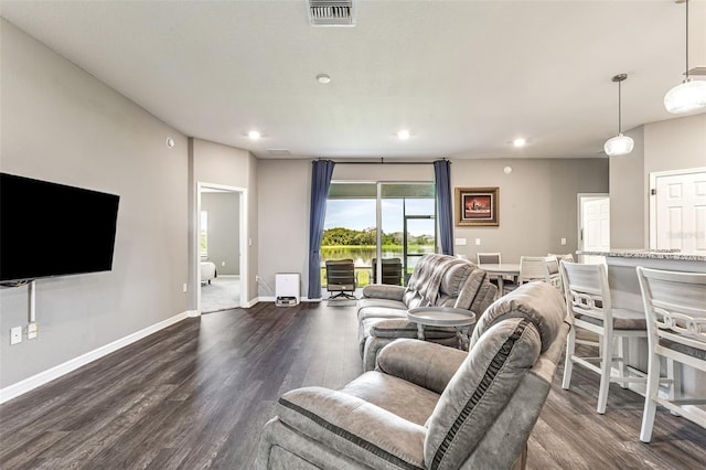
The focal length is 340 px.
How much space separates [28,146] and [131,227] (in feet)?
4.61

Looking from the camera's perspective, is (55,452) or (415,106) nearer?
(55,452)

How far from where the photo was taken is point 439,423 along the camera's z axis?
94cm

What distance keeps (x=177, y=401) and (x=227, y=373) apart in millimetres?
540

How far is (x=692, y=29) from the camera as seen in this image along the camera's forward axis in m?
2.56

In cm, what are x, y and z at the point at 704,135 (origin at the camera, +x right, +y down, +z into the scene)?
(452, -128, 432)

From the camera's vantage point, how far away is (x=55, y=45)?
280 cm

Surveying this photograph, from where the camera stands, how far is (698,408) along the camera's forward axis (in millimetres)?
2139

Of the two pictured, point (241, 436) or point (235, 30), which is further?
point (235, 30)

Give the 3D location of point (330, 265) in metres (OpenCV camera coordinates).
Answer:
(-0.42, 0.57, 6.29)

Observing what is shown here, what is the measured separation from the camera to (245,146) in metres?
5.73

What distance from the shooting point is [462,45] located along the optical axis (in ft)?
9.08

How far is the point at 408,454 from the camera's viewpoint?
965 mm

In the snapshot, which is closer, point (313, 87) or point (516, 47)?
point (516, 47)

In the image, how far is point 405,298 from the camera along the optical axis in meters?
3.78

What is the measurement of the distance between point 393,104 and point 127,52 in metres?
2.66

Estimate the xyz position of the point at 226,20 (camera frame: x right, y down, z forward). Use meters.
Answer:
(-0.93, -1.57, 2.46)

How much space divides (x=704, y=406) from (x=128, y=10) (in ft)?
15.3

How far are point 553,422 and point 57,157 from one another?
172 inches

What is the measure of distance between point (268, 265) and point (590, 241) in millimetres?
6250

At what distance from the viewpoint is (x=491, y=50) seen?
2830mm

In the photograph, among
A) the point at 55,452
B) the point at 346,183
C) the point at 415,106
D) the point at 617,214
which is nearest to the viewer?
the point at 55,452

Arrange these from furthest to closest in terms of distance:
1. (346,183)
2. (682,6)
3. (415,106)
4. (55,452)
1. (346,183)
2. (415,106)
3. (682,6)
4. (55,452)
